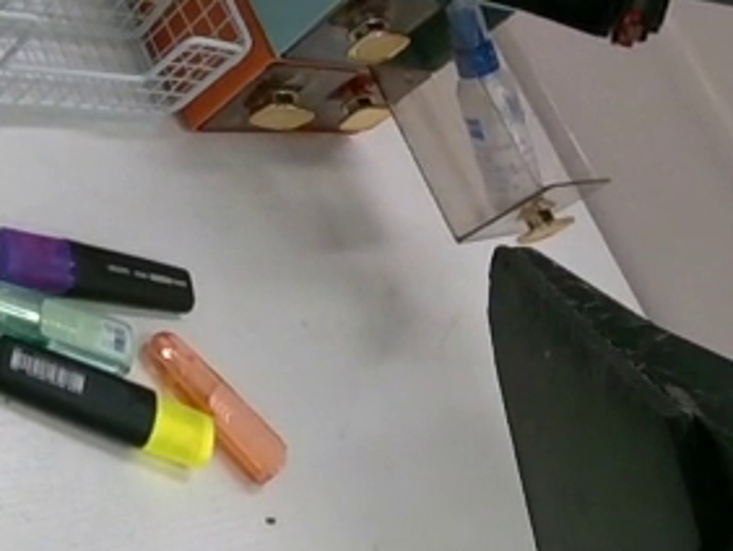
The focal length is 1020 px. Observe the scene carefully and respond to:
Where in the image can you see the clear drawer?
[487,128]

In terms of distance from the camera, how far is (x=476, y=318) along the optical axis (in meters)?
0.703

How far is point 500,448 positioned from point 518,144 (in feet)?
0.636

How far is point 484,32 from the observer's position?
22.27 inches

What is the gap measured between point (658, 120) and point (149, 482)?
629 mm

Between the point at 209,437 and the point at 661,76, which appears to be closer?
the point at 209,437

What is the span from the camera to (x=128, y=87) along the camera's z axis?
55.2 centimetres

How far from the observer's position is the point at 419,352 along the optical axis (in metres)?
0.636

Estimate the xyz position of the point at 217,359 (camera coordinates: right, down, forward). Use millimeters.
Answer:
(-74, 41, 505)

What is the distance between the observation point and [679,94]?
901 millimetres

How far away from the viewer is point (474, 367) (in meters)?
0.673

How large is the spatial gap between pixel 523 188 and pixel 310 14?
151 millimetres

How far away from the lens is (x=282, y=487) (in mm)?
499

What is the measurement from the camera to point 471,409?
0.649m

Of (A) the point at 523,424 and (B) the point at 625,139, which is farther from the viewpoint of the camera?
(B) the point at 625,139

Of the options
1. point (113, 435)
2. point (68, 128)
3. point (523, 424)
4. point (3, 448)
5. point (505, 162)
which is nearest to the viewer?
point (523, 424)

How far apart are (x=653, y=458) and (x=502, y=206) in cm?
48.1

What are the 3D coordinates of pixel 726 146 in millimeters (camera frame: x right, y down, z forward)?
(303, -110, 882)
